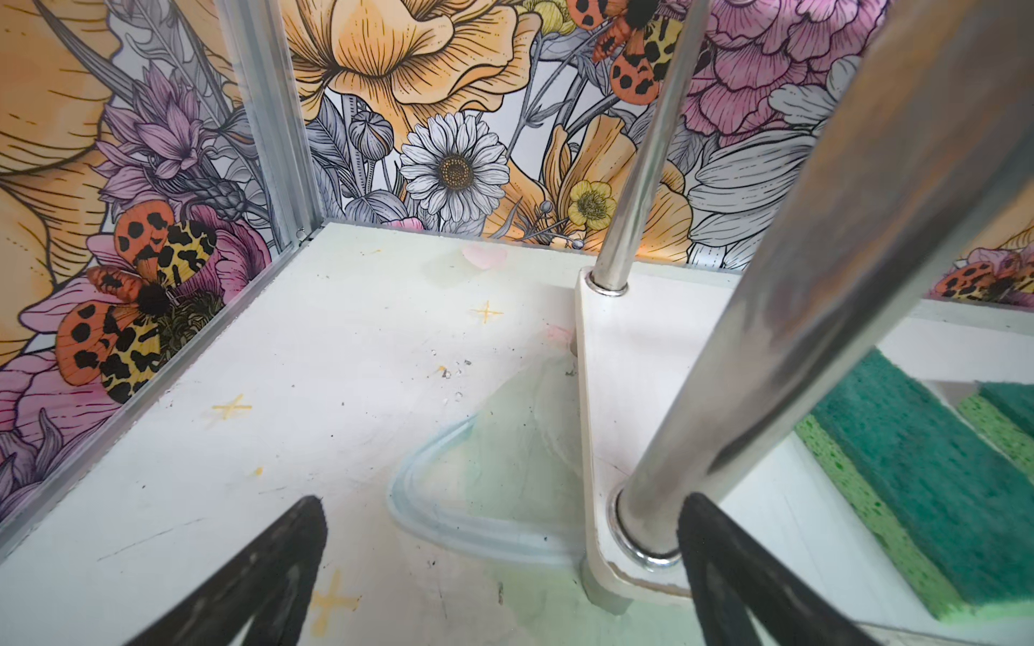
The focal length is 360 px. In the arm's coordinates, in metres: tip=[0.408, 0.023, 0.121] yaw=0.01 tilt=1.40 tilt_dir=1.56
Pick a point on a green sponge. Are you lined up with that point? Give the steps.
Green sponge: pixel (917, 481)
Spot straight below the gripper: below the picture
Gap right in the picture ≈ 0.166 m
Gap up in the picture ≈ 0.029 m
Picture right, in the arm's axes = (cos(yaw), sin(yaw)) = (cos(0.01), sin(0.01)) = (1.000, 0.010)
Picture up, in the arm's axes = (-sin(yaw), cos(yaw)) = (-0.010, 1.000)
Move = gap right · picture right + gap up · picture up = 0.166 · (1.000, 0.010) + 0.029 · (-0.010, 1.000) = (0.166, 0.031) m
Goal = tip + move = (0.408, 0.023) + (0.166, 0.031) = (0.574, 0.054) m
Distance to move = √(0.166² + 0.031²) = 0.169 m
Lined up (within 0.02 m)? 0.169 ≥ 0.02, so no
